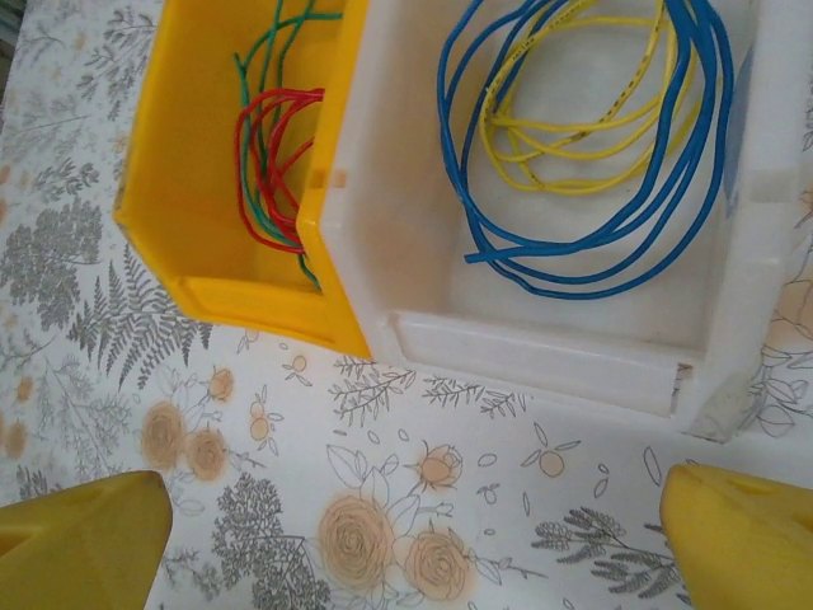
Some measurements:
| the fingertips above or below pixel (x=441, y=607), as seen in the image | above |
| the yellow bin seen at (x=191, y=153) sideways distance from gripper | left by 10.7 cm |
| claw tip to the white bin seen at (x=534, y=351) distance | 7.9 cm |
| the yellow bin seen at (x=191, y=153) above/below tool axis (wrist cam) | up by 3.7 cm |
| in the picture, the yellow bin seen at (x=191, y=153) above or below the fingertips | above |
